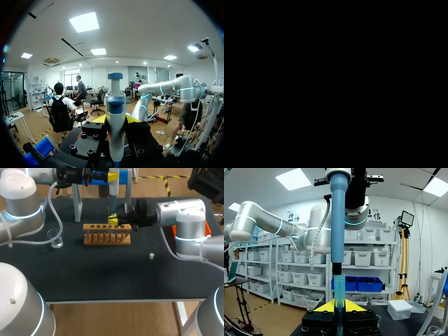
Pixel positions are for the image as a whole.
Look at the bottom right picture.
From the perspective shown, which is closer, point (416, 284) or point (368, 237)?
point (368, 237)

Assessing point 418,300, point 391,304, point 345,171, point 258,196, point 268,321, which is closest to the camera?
point 345,171

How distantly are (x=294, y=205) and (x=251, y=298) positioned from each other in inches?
108.58

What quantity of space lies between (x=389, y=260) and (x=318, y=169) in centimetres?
226.3

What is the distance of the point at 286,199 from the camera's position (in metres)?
2.554

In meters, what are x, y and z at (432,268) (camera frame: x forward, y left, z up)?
(1.910, -2.412, -0.368)

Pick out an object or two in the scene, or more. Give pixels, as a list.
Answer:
- pipette [337, 218]

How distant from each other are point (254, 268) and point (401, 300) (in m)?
3.193

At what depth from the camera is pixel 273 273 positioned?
2550 mm

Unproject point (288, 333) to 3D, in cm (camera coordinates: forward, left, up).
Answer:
(109.3, 68.2, -111.3)

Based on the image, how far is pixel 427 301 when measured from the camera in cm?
183.5

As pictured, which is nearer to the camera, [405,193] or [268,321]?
[268,321]

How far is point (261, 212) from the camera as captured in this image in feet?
1.362

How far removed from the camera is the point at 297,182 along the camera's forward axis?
1.840m

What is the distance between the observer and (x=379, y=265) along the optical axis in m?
1.653

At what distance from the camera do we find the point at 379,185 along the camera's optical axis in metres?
1.891

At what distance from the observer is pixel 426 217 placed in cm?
204.1

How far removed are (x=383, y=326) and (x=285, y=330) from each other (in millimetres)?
1474
